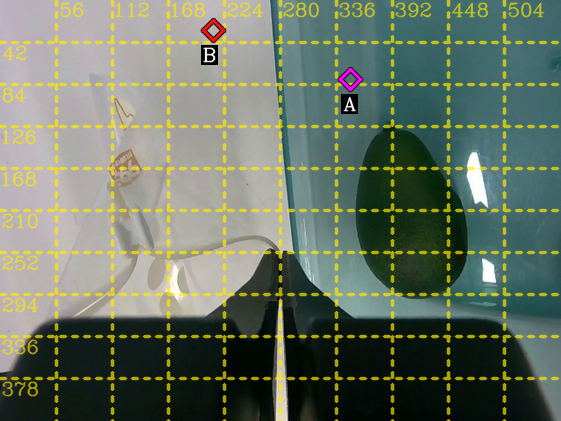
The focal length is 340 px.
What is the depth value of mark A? Maybe 22.6 centimetres.
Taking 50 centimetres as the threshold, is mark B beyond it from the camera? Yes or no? no
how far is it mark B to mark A Roughly 11.5 centimetres.
